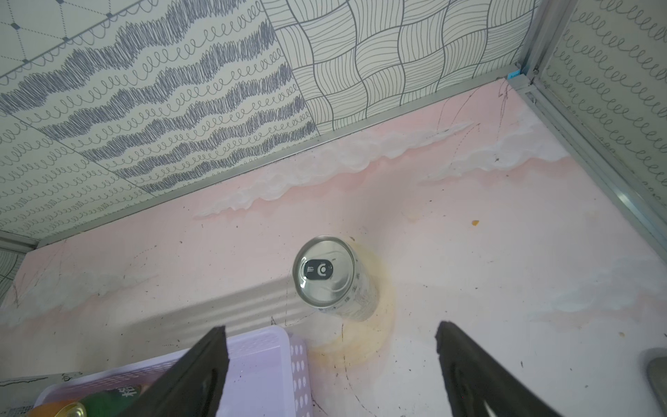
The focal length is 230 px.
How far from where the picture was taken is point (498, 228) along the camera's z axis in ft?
0.98

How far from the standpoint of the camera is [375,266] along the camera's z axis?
0.32 m

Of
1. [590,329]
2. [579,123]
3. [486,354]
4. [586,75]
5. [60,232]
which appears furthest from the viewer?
[60,232]

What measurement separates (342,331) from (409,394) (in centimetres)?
9.3

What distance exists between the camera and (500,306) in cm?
26.3

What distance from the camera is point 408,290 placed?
29.7 cm

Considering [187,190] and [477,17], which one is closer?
[477,17]

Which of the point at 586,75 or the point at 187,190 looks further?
the point at 187,190

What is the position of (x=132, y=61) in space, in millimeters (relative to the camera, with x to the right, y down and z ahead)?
(-274, -184, 322)

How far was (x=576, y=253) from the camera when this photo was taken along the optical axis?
0.27 metres

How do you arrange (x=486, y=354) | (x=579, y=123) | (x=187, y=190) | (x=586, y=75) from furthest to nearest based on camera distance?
(x=187, y=190), (x=579, y=123), (x=586, y=75), (x=486, y=354)

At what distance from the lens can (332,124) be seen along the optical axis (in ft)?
1.53

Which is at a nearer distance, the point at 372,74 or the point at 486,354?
the point at 486,354

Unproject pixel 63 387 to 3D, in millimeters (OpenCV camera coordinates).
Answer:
(-327, 210, 286)

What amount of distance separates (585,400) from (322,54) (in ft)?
1.56

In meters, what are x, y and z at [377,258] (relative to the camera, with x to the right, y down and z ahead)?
(0.065, 0.071, 0.327)

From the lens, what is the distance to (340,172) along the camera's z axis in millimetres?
410

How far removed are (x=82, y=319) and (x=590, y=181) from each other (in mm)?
830

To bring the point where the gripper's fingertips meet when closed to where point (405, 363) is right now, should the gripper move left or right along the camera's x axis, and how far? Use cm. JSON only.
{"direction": "right", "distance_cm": 8.4}

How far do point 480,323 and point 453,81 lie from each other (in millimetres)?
385

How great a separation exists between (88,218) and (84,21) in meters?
0.48

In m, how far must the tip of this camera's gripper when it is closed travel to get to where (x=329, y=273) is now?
0.09

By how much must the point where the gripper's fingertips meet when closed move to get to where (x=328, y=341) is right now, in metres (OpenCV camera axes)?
(-0.003, 0.113, 0.202)

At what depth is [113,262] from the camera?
0.47 m

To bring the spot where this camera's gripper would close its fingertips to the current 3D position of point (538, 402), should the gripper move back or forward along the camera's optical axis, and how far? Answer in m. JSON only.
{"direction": "back", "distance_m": 0.037}

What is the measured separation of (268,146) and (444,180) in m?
0.34

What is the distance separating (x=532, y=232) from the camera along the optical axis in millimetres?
286
